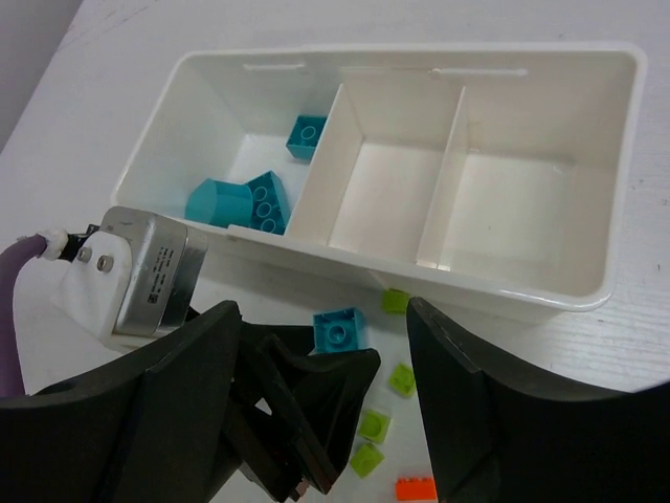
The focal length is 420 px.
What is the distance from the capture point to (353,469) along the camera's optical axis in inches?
10.55

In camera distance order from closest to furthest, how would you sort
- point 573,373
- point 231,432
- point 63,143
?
point 231,432, point 573,373, point 63,143

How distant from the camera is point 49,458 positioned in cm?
5.5

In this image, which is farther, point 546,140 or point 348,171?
point 348,171

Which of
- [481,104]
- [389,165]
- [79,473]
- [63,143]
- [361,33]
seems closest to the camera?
[79,473]

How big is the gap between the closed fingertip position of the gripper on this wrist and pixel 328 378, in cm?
8.3

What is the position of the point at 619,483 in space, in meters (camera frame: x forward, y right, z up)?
(0.043, 0.030, -0.024)

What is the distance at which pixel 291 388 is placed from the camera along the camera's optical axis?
19.1 centimetres

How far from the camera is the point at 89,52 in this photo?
56.0 centimetres

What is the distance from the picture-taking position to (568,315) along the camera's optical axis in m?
0.26

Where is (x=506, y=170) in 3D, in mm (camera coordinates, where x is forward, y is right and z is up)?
(297, 122, 61)

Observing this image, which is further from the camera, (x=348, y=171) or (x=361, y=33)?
(x=361, y=33)

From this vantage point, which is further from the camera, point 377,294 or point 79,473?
point 377,294

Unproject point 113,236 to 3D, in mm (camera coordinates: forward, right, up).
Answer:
(141, -76, 6)

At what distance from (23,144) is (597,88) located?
64.1 centimetres

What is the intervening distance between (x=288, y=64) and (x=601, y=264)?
240 millimetres

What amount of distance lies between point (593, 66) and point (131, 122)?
18.00 inches

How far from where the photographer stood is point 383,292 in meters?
0.28

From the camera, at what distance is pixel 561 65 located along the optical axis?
22.2 centimetres

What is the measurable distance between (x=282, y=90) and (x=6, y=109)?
509mm

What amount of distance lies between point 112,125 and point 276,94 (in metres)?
0.27

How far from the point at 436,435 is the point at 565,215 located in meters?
0.22

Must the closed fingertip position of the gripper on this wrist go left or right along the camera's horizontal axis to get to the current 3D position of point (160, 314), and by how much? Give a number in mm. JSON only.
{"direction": "left", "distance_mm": 58}

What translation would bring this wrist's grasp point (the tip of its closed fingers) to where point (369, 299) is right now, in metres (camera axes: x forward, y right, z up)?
(0.155, 0.029, -0.013)

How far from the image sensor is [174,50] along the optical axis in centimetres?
49.4

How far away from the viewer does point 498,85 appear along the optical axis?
24.8cm

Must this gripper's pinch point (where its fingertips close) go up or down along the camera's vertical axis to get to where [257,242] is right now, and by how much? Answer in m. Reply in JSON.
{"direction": "up", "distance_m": 0.026}
